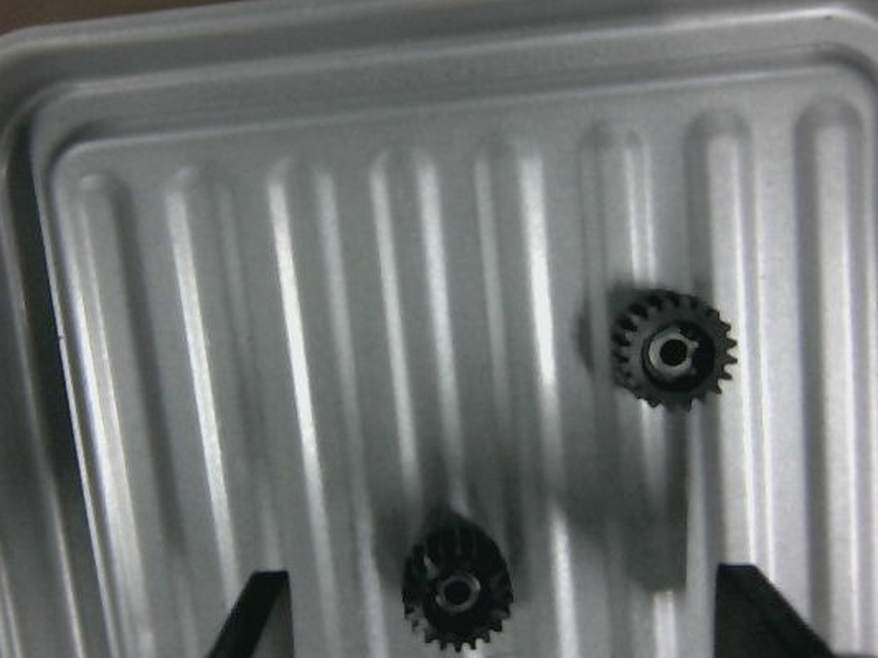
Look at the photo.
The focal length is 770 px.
The width of the bearing gear at (672, 343) is 2.1 cm.
The depth of the bearing gear at (672, 343) is 14.2 cm.
The depth of the ribbed metal tray at (286, 261) is 15.4 cm.
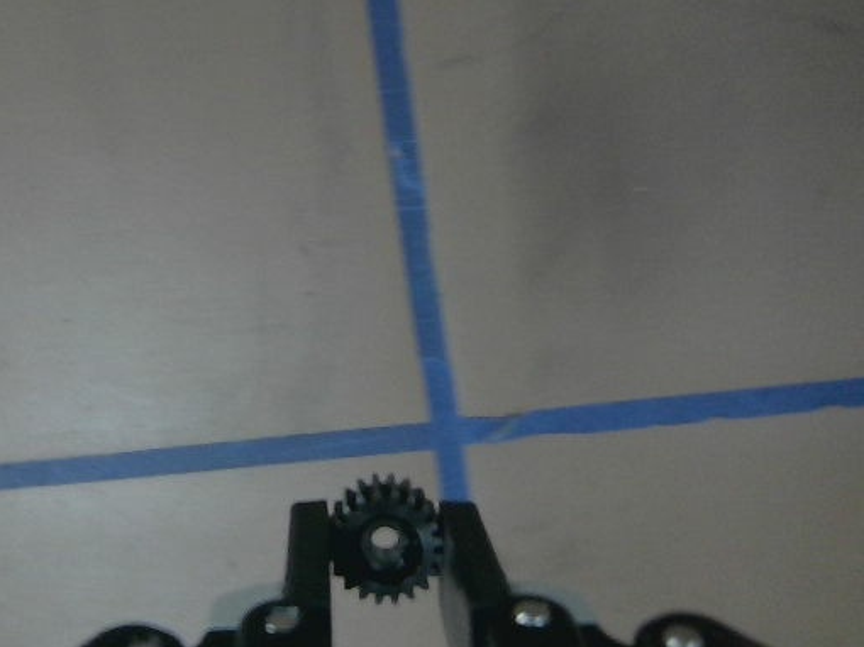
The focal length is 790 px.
The depth of the bearing gear at (387, 537) is 15.0 cm.
